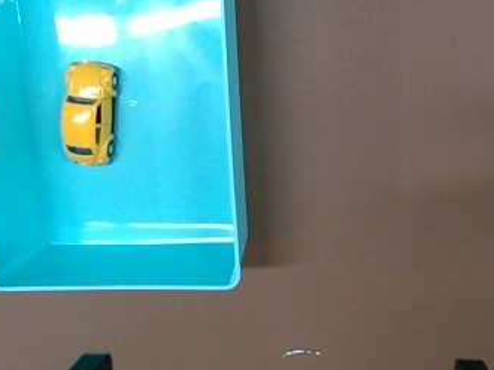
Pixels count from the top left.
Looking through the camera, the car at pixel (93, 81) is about 56.7 cm away.
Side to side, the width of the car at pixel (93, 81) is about 4.9 cm.
